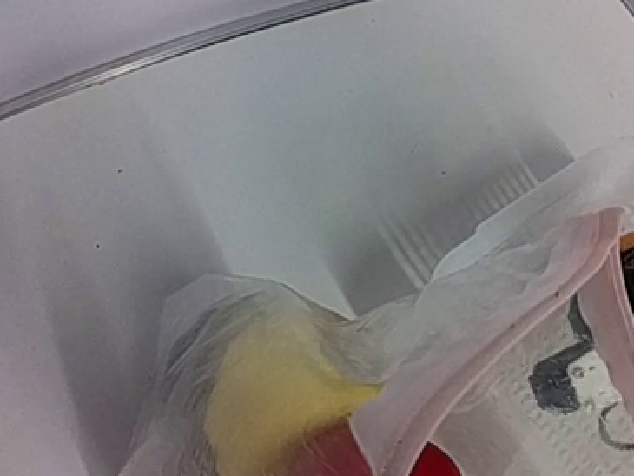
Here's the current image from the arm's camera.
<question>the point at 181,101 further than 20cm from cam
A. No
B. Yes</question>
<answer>B.</answer>
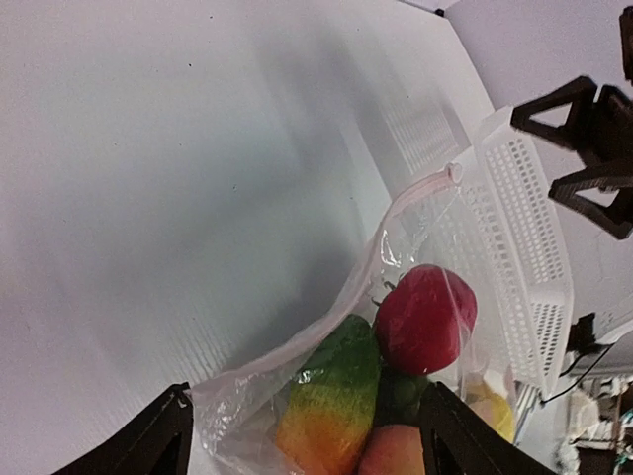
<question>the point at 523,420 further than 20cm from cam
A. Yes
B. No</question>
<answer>A.</answer>
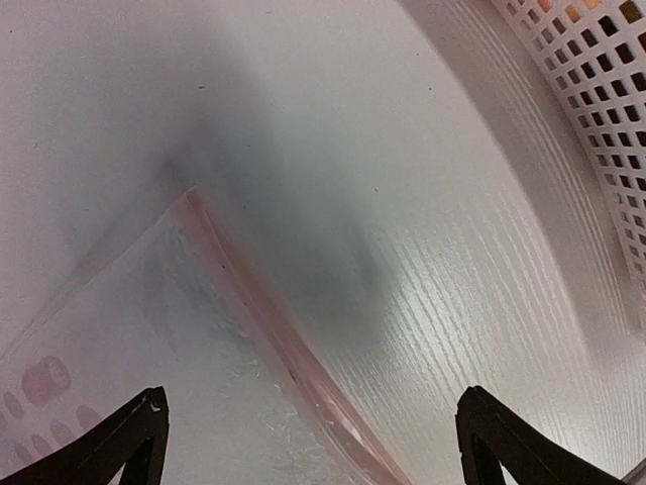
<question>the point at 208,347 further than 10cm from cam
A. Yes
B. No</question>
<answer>A.</answer>
